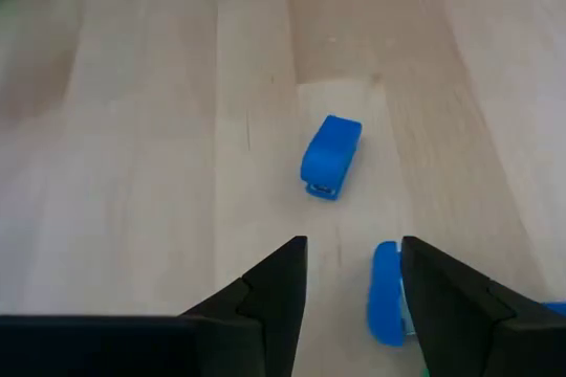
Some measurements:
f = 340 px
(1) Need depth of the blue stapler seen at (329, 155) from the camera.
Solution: 14.7 centimeters from the camera.
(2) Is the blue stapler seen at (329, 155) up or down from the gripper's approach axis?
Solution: You'd move up.
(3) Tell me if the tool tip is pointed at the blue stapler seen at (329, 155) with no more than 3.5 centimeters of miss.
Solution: yes
